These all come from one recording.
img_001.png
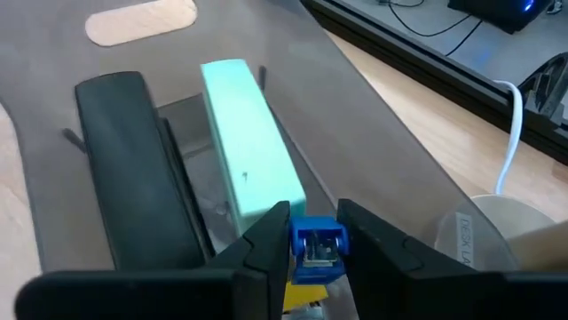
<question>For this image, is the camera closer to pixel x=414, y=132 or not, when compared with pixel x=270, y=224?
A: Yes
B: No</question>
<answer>B</answer>
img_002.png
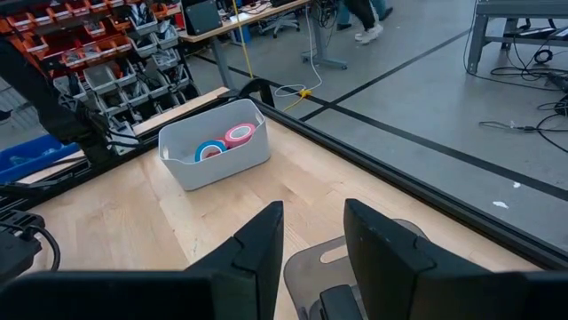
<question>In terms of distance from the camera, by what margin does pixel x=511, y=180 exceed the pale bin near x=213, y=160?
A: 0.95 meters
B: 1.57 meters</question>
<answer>A</answer>
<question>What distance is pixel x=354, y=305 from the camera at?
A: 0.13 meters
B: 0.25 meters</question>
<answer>B</answer>
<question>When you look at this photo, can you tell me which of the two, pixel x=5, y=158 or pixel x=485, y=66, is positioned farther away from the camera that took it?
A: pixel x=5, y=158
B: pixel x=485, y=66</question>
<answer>B</answer>
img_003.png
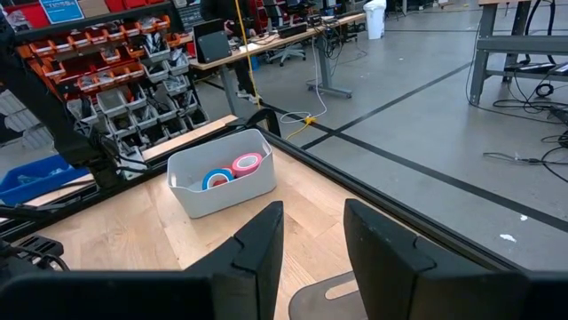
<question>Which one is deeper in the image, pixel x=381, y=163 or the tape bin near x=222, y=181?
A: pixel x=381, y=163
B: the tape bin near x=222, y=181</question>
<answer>A</answer>
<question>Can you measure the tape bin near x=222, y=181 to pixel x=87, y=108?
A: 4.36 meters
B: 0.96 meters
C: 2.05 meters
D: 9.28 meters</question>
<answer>C</answer>
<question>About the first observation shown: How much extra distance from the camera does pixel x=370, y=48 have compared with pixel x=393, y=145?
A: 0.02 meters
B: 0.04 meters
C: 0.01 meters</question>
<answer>B</answer>
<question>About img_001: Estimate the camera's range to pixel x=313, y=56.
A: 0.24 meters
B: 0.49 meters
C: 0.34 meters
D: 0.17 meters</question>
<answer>A</answer>
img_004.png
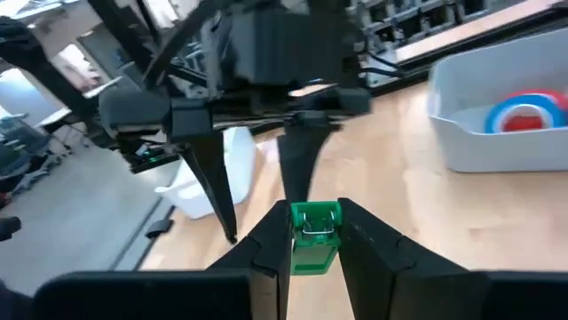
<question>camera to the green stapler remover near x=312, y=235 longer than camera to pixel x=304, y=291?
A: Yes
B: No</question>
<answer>B</answer>
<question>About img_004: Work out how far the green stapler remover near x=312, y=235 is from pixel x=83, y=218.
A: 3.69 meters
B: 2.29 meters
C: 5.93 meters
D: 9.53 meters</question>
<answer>A</answer>
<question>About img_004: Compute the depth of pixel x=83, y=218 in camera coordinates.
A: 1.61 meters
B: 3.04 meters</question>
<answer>B</answer>
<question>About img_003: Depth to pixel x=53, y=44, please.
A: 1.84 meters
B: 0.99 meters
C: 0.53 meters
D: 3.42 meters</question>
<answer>A</answer>
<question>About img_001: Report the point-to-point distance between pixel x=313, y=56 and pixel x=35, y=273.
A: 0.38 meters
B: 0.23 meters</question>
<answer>B</answer>
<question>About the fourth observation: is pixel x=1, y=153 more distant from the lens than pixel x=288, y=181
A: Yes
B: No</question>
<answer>A</answer>
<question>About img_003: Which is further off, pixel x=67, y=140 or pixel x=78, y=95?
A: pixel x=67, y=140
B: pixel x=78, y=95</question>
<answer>B</answer>
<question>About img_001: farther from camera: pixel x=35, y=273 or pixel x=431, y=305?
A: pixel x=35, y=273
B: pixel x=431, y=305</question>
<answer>A</answer>
